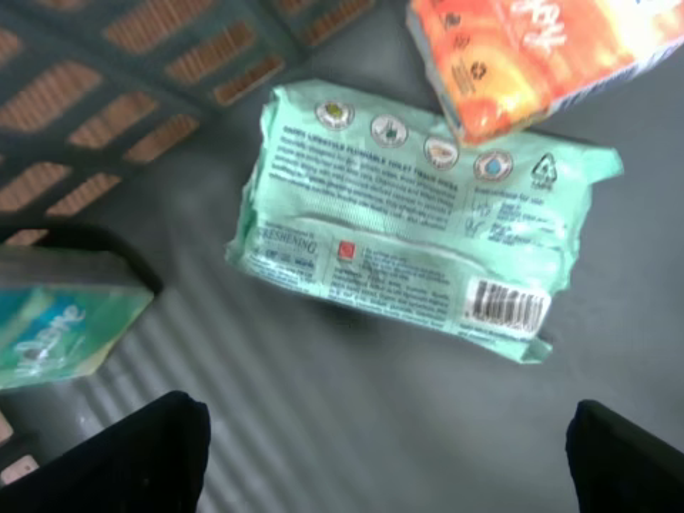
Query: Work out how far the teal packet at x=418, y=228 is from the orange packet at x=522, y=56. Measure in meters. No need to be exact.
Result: 0.06
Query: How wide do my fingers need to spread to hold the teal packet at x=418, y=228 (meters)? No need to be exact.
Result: 0.07
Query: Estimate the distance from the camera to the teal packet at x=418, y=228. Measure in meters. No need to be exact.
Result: 0.16
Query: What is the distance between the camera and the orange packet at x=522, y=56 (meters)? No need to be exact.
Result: 0.14
